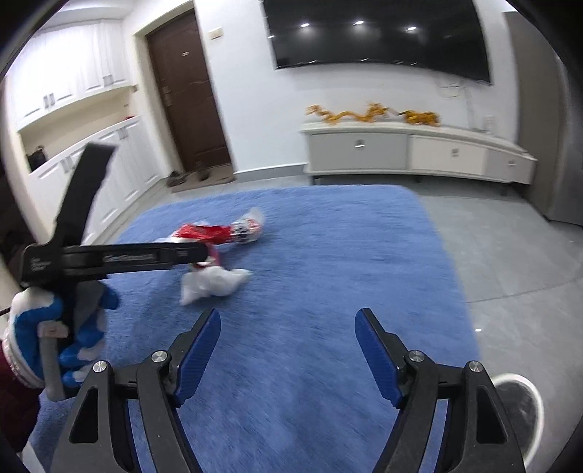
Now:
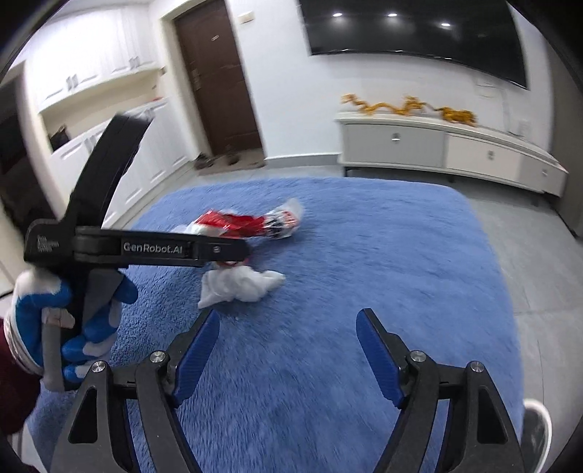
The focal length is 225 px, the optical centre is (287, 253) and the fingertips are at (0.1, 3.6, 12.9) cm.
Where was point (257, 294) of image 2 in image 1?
[229, 289]
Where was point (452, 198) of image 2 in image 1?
[400, 196]
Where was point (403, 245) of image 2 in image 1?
[354, 240]
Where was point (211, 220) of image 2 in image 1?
[186, 233]
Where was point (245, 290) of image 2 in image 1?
[219, 287]
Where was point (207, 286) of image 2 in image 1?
[186, 286]
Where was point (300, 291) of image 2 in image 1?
[264, 283]
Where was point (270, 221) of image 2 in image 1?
[237, 228]
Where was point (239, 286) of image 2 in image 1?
[213, 283]
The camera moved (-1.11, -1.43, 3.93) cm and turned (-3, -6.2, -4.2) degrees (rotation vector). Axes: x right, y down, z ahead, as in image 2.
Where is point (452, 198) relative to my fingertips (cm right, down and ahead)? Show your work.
Match in image 1: (400, 196)
Lens distortion: too large to triangulate
Estimated depth ≈ 23.5 cm
Right of the camera ≈ 22.1 cm
Down from the camera ≈ -7.4 cm
Offset = (right, down, depth) - fingertips = (22.1, -7.4, 23.5) - (0.1, 3.6, 12.9) = (22.0, -11.0, 10.6) cm
Between the fingers? no
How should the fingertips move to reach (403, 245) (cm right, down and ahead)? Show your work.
Match in image 1: (354, 240)
Lens distortion: too large to triangulate
Estimated depth ≈ 19.8 cm
Right of the camera ≈ 11.3 cm
Down from the camera ≈ -0.8 cm
Offset = (right, down, depth) - fingertips = (11.3, -0.8, 19.8) - (0.1, 3.6, 12.9) = (11.2, -4.4, 6.9) cm
Between the fingers? no
